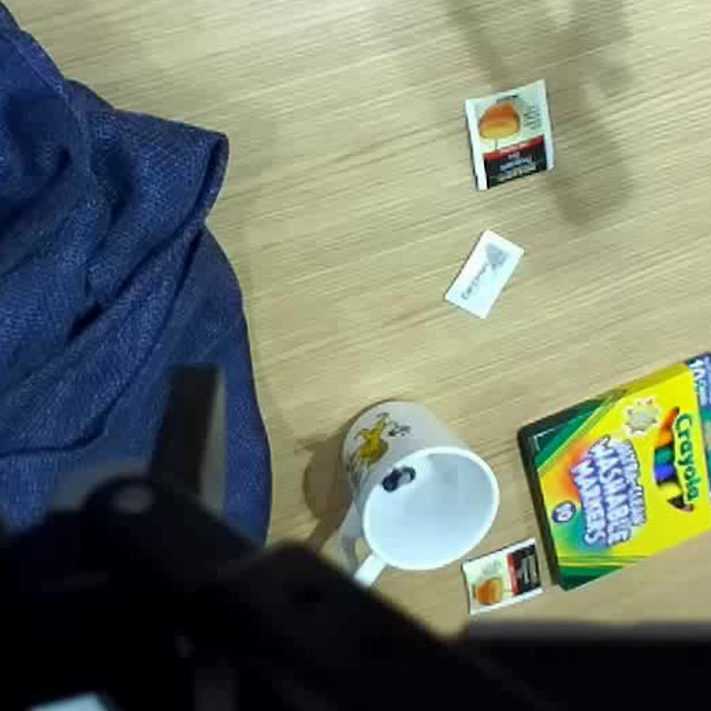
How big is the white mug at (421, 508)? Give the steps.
True size ≈ 11.4 cm
Edge pixels: (418, 404), (423, 569)
Size in pixels = √((423 - 418)² + (569 - 404)²) = 165 px
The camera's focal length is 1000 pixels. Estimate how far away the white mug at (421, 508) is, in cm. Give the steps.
Depth = focal length × true size / size in pixels = 1000 × 11.4 / 165 = 69.1 cm
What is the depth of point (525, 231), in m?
0.721
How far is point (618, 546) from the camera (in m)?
0.841
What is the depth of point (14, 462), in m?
0.607
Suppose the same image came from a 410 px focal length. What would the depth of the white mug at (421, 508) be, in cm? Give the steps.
Depth = focal length × true size / size in pixels = 410 × 11.4 / 165 = 28.3 cm
